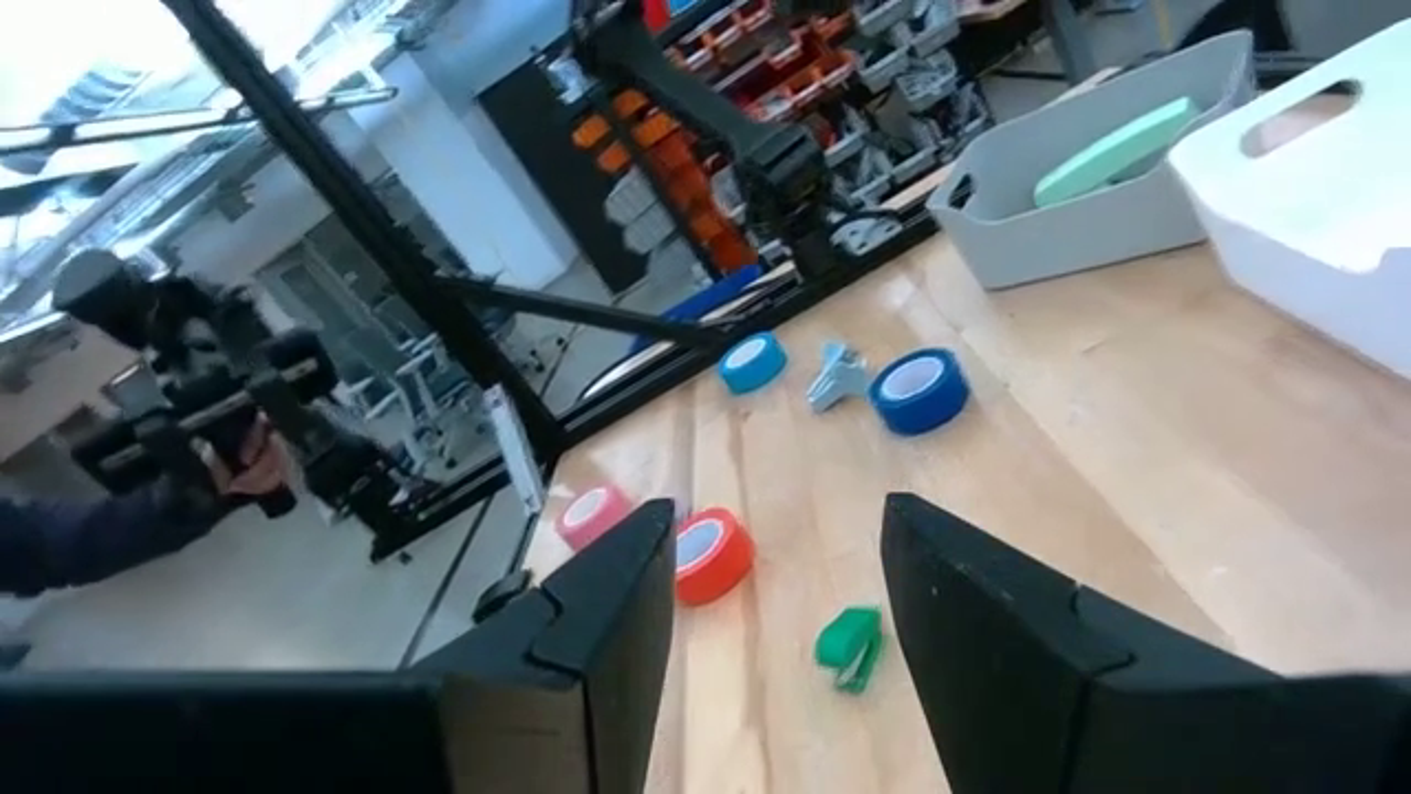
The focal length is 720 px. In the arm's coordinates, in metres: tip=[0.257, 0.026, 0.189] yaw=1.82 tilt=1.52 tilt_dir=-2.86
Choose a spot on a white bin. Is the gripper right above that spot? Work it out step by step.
White bin: at (1306, 201)
Going straight down, the gripper lands: below the picture
Gap right in the picture ~ 0.267 m
Gap up in the picture ~ 0.311 m
Picture right, in the arm's axes = (cos(yaw), sin(yaw)) = (cos(1.82), sin(1.82)) = (-0.247, 0.969)
Picture up, in the arm's axes = (-sin(yaw), cos(yaw)) = (-0.969, -0.247)
Move = gap right * picture right + gap up * picture up = 0.267 * (-0.247, 0.969) + 0.311 * (-0.969, -0.247) = (-0.367, 0.182) m
Target = tip + move = (0.257, 0.026) + (-0.367, 0.182) = (-0.110, 0.208) m
Length of the move = sqrt((-0.367)**2 + 0.182**2) = 0.410 m
Lined up (within 0.02 m)? 0.410 >= 0.02, so no
